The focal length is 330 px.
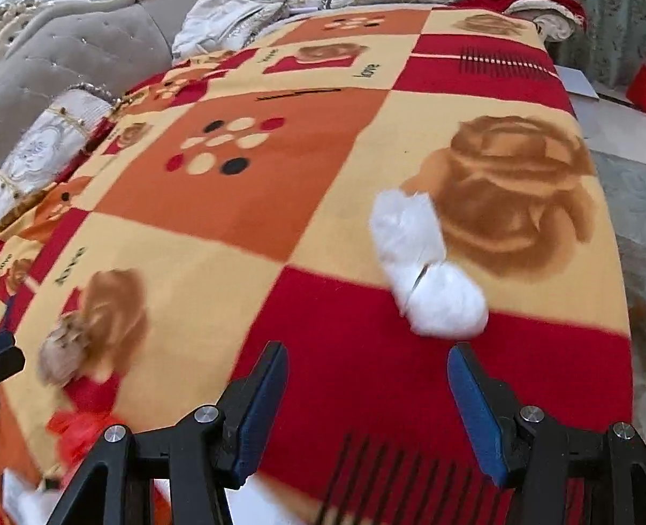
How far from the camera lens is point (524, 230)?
0.628ft

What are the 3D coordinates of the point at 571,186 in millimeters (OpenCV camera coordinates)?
(193, -62, 201)

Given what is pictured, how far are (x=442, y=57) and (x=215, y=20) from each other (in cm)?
140.0

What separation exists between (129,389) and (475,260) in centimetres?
24.9

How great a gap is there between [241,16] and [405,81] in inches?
52.78

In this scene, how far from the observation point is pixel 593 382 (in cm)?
12.4

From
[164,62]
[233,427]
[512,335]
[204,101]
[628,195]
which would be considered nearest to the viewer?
[233,427]

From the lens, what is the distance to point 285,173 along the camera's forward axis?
28.7cm

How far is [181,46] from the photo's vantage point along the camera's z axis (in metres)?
1.165

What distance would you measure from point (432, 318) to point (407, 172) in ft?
0.470

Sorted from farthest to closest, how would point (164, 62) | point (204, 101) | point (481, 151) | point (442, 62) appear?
point (164, 62) → point (204, 101) → point (442, 62) → point (481, 151)

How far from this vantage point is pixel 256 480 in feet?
0.465

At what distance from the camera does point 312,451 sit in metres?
0.147

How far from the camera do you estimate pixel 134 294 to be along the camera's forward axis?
24.5 centimetres

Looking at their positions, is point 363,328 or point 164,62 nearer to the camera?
point 363,328

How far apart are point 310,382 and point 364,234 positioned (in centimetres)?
10.4

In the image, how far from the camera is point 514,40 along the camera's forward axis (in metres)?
0.421

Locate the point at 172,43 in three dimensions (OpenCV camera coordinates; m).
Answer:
(-0.784, -1.071, 1.246)

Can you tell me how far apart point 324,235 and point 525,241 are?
13.8 centimetres

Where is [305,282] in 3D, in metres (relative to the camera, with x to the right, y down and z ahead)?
(-0.011, 0.013, 0.211)

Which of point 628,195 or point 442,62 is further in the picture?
point 628,195

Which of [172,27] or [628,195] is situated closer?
[628,195]

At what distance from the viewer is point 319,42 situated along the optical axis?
0.550 metres
